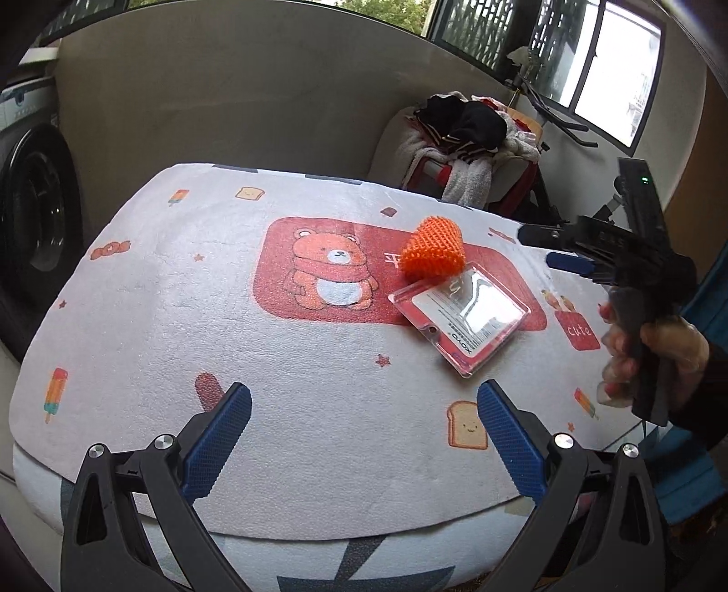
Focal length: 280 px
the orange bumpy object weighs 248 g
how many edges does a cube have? 12 edges
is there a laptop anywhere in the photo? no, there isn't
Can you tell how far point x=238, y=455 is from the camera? approx. 151 mm
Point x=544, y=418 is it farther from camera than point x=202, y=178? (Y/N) N
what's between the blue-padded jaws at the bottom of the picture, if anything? nothing, they're empty
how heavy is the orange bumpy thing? it weighs 248 g.
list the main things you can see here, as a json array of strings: ["table with a printed cover", "orange bumpy object", "clear and red flat package", "black handheld gripper", "person's hand", "front-loading washing machine", "pile of clothes", "window", "gripper jaws with blue pads"]
